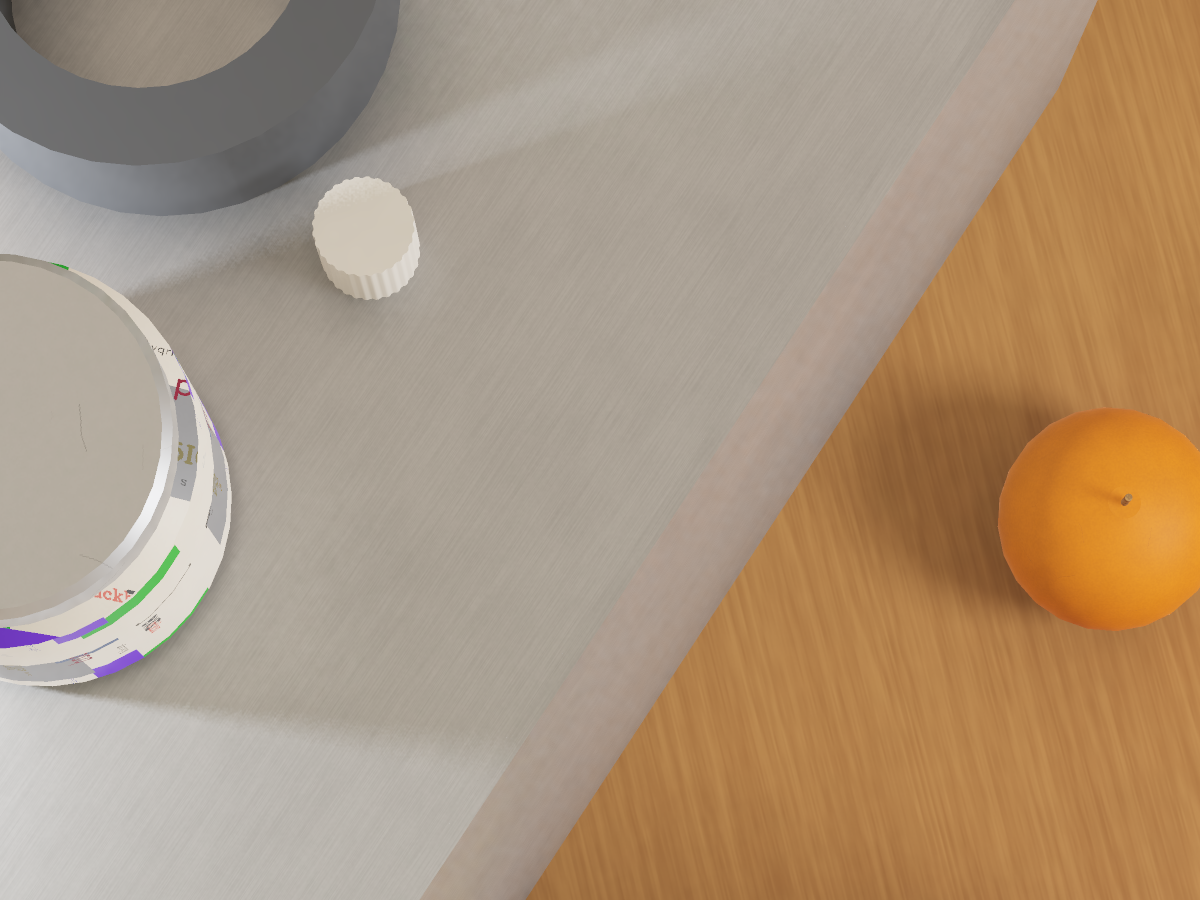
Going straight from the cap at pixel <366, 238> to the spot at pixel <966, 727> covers 1.6 feet.
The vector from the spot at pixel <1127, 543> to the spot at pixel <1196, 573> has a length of 0.1 feet.
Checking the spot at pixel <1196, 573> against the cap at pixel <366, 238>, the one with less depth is the cap at pixel <366, 238>.
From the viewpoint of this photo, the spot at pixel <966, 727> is 4.2 feet away.
